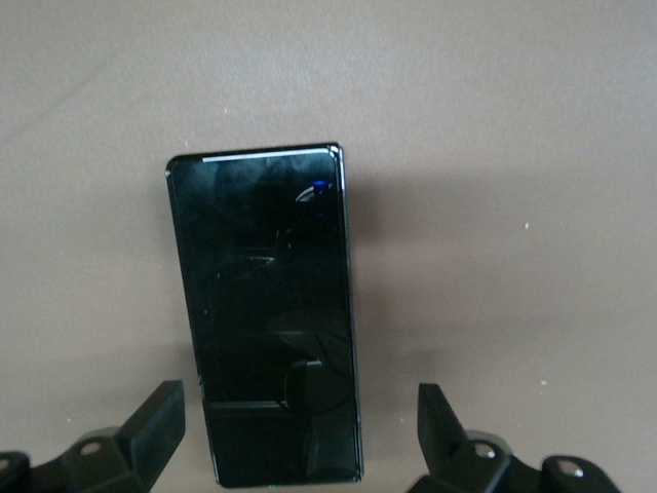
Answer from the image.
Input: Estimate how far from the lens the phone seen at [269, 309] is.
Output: 16.1 centimetres
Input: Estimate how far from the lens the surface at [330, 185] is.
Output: 14.9 centimetres
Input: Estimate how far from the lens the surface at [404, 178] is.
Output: 17.1 centimetres
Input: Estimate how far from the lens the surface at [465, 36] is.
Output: 15.9 centimetres
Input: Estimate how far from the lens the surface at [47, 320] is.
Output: 18.3 centimetres
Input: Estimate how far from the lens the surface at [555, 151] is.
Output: 16.9 centimetres
